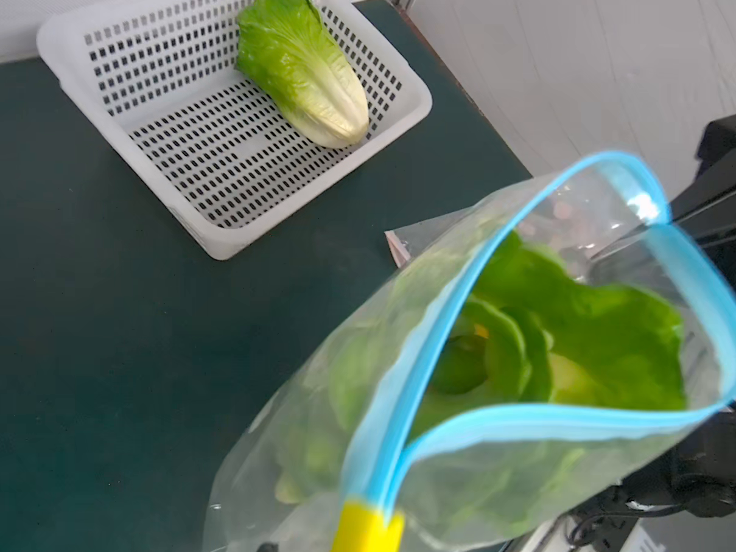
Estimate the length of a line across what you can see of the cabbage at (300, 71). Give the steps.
True size ≈ 9.8 cm
Edge pixels: (266, 92), (339, 48)
Apparent size = sqrt((339 - 266)^2 + (92 - 48)^2) = 85 px
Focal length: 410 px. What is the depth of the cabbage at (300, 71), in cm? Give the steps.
Distance = focal length * true size / apparent size = 410 * 9.8 / 85 = 47.3 cm
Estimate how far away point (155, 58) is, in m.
0.449
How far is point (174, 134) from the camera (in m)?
0.480
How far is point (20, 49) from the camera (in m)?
0.463
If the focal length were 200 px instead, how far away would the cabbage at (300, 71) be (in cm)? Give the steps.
Distance = focal length * true size / apparent size = 200 * 9.8 / 85 = 23.1 cm
